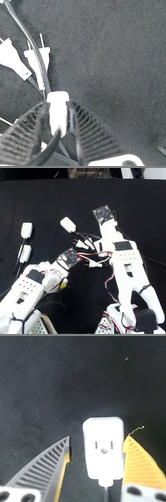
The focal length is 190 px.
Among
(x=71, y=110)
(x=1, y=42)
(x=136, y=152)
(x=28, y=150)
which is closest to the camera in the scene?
(x=28, y=150)

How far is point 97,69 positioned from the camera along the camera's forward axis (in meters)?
0.191

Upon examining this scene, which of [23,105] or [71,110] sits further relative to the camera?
[23,105]

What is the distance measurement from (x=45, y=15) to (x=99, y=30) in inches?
2.20

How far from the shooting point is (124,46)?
19.7 cm

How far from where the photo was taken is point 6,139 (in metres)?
0.091

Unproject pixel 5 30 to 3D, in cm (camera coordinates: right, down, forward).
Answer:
(-7.4, -5.0, 17.4)

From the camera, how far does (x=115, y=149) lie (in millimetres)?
89

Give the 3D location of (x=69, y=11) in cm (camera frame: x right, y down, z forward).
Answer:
(-1.4, -7.1, 18.7)

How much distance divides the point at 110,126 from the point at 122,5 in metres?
0.125

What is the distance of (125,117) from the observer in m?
0.195

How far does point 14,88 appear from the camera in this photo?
17.5 centimetres

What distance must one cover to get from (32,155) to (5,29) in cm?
13.2

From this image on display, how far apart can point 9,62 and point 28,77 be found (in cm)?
2.1

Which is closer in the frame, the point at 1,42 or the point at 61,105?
the point at 61,105

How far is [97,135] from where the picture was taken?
98 mm

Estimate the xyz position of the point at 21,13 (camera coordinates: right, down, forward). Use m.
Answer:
(-0.060, -0.067, 0.178)

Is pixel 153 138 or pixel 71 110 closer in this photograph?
pixel 71 110

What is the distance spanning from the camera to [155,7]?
204 millimetres

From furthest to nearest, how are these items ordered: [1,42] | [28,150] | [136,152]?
1. [136,152]
2. [1,42]
3. [28,150]

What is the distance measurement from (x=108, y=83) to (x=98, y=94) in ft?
0.046

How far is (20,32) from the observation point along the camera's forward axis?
17.7cm
